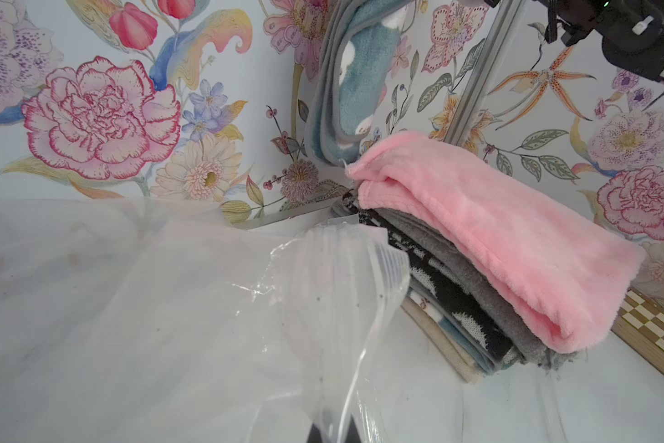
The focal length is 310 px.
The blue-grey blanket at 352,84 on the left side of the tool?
no

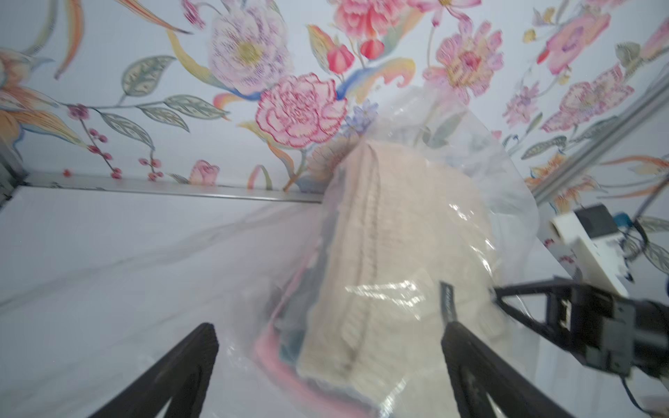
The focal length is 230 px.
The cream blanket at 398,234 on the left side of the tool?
no

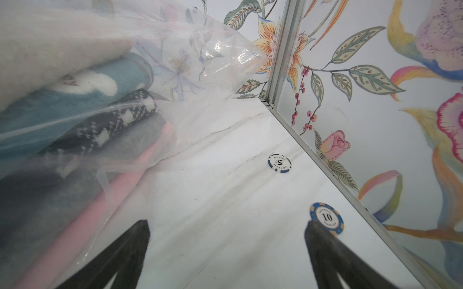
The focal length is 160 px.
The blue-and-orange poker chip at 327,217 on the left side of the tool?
no

